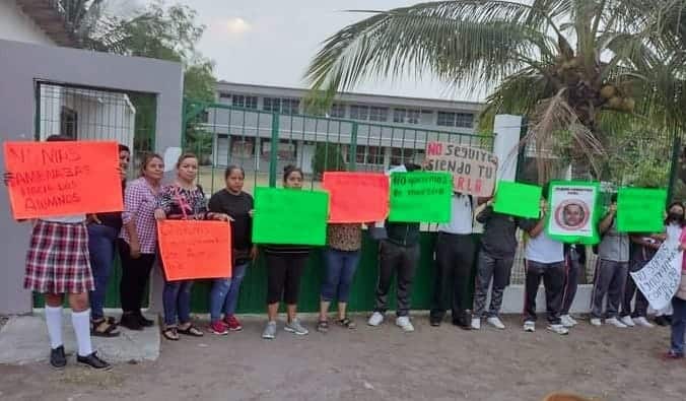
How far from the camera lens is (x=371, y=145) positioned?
623 cm

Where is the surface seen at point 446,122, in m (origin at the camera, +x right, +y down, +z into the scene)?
(5.44, -4.12, 30.61)

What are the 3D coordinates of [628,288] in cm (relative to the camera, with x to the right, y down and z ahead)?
(325, 100, 659)

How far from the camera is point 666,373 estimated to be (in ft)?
16.8

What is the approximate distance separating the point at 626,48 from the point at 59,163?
5787 mm

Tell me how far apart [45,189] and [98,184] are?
0.35m

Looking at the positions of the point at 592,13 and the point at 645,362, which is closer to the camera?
the point at 645,362

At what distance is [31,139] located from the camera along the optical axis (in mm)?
4934

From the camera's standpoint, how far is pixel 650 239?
6.35m

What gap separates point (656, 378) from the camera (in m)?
5.00

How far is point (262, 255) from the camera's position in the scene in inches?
224

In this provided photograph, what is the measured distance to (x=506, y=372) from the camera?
4.90m

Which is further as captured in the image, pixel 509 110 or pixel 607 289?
pixel 509 110

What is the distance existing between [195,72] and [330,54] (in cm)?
3083

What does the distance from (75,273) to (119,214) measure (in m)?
0.76

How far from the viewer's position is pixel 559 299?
20.3 feet

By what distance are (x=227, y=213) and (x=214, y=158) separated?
65 centimetres

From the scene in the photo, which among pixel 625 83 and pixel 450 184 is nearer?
pixel 450 184

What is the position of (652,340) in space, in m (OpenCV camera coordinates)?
(3.24, 1.47, 6.09)

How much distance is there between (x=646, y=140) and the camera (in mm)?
7234

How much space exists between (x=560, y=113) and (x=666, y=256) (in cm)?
177

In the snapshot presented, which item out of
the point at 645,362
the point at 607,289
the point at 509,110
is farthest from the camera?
the point at 509,110

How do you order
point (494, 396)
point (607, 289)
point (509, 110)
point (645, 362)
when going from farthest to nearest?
point (509, 110)
point (607, 289)
point (645, 362)
point (494, 396)
